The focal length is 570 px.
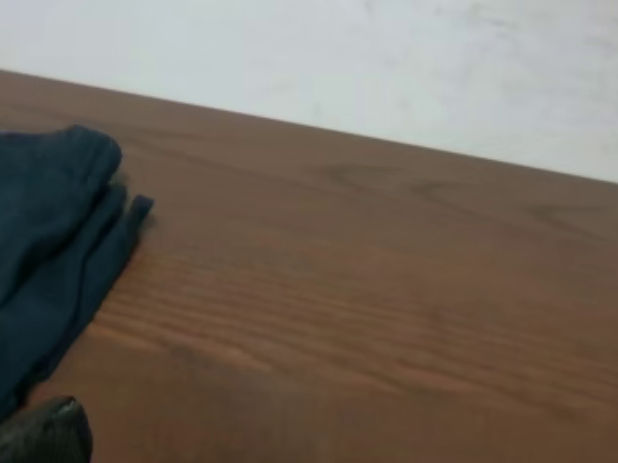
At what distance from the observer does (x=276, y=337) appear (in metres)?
0.344

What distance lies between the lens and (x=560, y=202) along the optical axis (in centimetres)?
53.9

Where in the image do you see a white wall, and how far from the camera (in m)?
(497, 27), 0.535 m

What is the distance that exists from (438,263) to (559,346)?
10.6cm

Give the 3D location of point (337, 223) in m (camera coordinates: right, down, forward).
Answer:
(0.024, -0.006, 0.459)

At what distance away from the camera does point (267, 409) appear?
29.9 centimetres

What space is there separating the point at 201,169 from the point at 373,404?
27.8 cm

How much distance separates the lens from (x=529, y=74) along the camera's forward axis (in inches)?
21.89

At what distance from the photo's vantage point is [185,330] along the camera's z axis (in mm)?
340

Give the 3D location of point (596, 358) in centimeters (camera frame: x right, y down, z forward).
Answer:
(18.8, 8.3, 35.8)

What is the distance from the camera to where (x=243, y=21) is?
571 mm

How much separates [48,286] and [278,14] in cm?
35.3

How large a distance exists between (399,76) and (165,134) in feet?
0.783

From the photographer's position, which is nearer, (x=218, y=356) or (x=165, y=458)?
(x=165, y=458)

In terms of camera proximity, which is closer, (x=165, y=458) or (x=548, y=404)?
(x=165, y=458)

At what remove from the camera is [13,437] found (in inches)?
3.15

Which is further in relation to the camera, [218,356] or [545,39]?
[545,39]

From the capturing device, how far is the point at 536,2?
518mm
